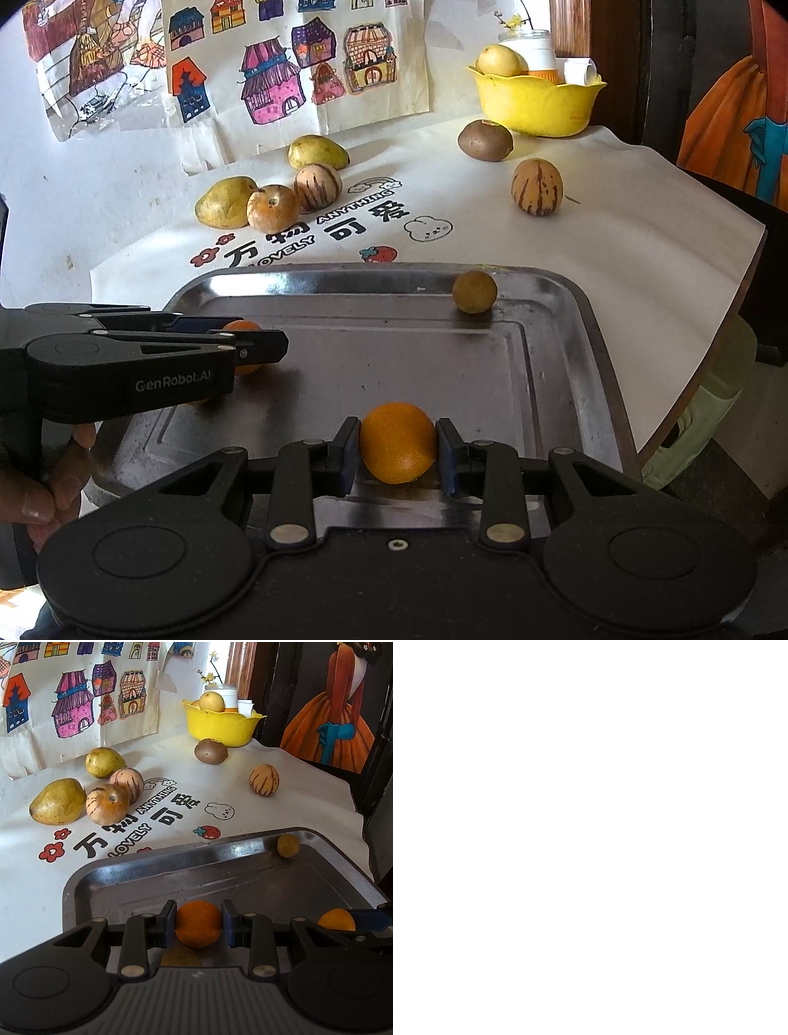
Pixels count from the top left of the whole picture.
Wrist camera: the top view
distance camera to pixel [302, 348]: 22.7cm
range to the metal tray at [566, 345]: 20.3cm
measured depth of pixel [704, 307]: 21.0cm
distance camera to the small yellow-green fruit at [474, 292]: 22.2cm
pixel [383, 329] vs pixel [321, 469] nearer camera: pixel [321, 469]
pixel [377, 176] camera range: 39.4cm
pixel [244, 201] depth (from camera): 32.5cm
Distance (the metal tray at [566, 345], the small yellow-green fruit at [474, 292]): 6.5cm
